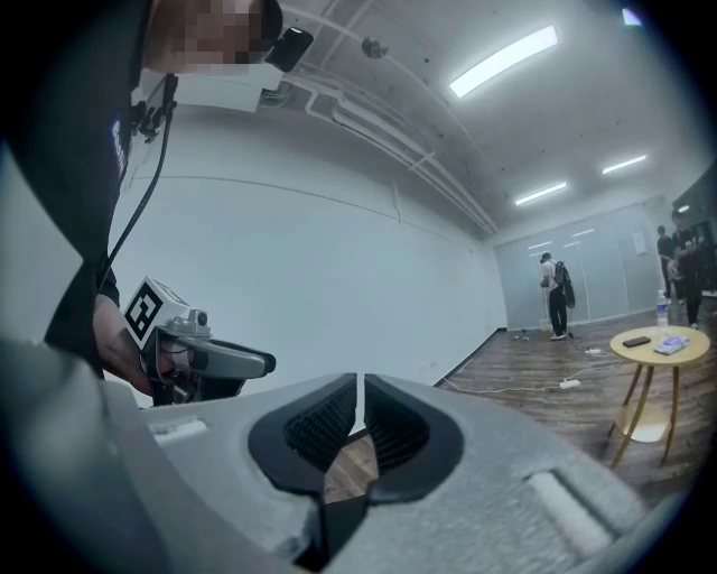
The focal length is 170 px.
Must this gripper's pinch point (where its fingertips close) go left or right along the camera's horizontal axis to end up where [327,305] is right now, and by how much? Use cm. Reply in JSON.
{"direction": "left", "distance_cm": 23.1}

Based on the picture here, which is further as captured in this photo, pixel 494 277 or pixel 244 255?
pixel 494 277

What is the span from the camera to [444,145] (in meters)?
2.181

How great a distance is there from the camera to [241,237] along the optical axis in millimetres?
954

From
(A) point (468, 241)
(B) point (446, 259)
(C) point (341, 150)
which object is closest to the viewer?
(C) point (341, 150)

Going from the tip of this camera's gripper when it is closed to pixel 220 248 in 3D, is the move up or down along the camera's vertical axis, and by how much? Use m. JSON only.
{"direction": "up", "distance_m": 0.313}

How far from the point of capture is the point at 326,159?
56.99 inches

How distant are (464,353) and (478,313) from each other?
107.4 cm

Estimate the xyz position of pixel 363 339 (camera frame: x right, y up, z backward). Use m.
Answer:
(0.030, -0.409, -1.357)

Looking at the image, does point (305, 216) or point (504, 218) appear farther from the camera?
point (504, 218)

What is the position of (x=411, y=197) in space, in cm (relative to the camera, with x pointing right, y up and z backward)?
(74.1, 131.2, -218.8)

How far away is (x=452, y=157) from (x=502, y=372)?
363.4 centimetres

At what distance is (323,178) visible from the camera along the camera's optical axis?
1389 mm

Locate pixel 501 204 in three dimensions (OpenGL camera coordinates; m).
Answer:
(3.656, 2.199, -3.340)

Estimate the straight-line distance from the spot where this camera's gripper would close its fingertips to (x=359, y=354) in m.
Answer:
1.288

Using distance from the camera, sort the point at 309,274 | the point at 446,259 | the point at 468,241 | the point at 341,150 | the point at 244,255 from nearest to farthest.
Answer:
the point at 244,255 → the point at 309,274 → the point at 341,150 → the point at 446,259 → the point at 468,241

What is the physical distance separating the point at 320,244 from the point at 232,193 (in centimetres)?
76.6

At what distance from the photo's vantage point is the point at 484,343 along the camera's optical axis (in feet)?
9.686

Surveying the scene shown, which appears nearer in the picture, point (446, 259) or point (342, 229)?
point (342, 229)

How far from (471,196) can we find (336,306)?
110.11 inches

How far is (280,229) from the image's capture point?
1.114m

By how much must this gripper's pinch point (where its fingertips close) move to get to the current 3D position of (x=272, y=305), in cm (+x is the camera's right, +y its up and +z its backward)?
(-55.5, -5.0, -91.1)

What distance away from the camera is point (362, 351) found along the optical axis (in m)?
1.329

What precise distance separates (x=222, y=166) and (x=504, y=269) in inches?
214.55

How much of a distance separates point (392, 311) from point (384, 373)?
585mm

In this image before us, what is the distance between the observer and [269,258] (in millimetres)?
1045

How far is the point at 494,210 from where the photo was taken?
3491mm
